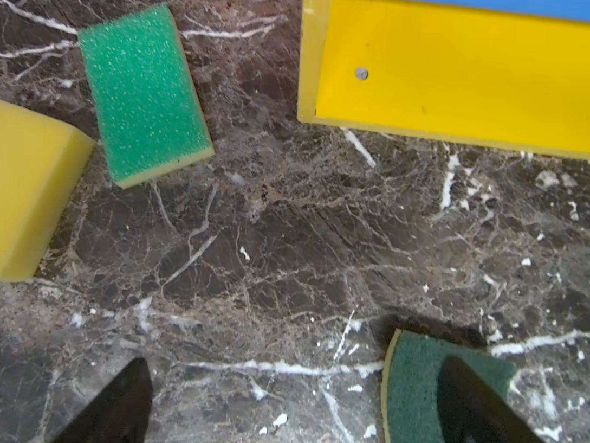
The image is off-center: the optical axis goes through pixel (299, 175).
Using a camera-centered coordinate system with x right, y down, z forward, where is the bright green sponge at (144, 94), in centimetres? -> (-10.3, -4.9, 25.9)
